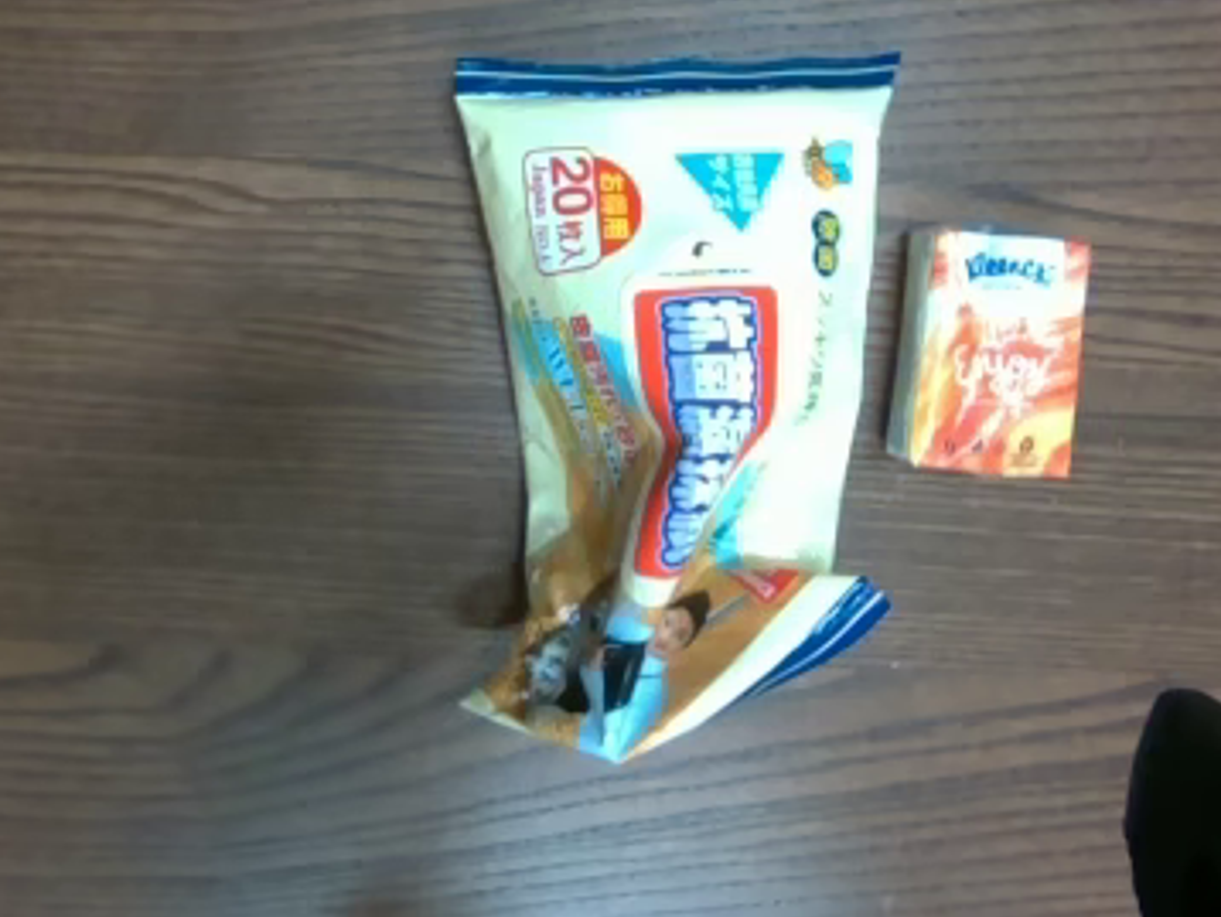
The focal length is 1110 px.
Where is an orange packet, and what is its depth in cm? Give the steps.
Pixel: (983, 403)
Endpoints: (977, 470), (1000, 236)
Span in the image = √((1000 - 977)² + (470 - 236)²) = 235 px
True span ≈ 7.2 cm
Distance = focal length × true span / span in the image = 1110 × 7.2 / 235 = 34.0 cm
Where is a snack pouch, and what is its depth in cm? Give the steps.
Pixel: (673, 172)
Endpoints: (676, 62), (687, 727)
Span in the image = √((687 - 676)² + (727 - 62)²) = 665 px
True span ≈ 20.0 cm
Distance = focal length × true span / span in the image = 1110 × 20.0 / 665 = 33.4 cm
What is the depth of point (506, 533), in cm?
36.7
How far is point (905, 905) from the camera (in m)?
0.377
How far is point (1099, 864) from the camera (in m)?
0.378
